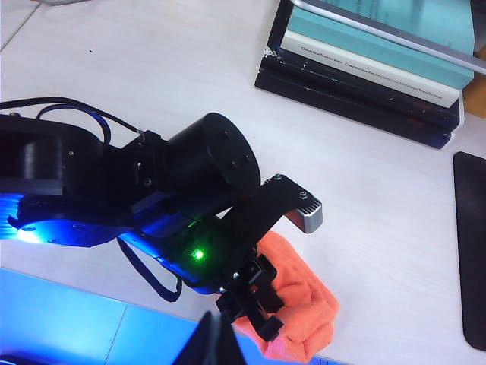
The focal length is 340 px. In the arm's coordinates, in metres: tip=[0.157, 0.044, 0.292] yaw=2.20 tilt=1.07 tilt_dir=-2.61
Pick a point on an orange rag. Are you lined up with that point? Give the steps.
Orange rag: pixel (304, 303)
Spot straight below the gripper: (188, 357)
Offset right in the picture ≈ 0.106 m
Offset up in the picture ≈ 0.047 m
Picture right, in the arm's axes = (cos(yaw), sin(yaw)) = (cos(2.20), sin(2.20)) = (-0.589, 0.808)
Picture up, in the arm's axes = (-sin(yaw), cos(yaw)) = (-0.808, -0.589)
Move = offset right · picture right + offset up · picture up = 0.106 · (-0.589, 0.808) + 0.047 · (-0.808, -0.589) = (-0.100, 0.058) m
Target = tip + move = (0.157, 0.044) + (-0.100, 0.058) = (0.057, 0.102) m
Length of the move = √((-0.100)² + 0.058²) = 0.116 m
Lined up (within 0.02 m)? 0.116 ≥ 0.02, so no
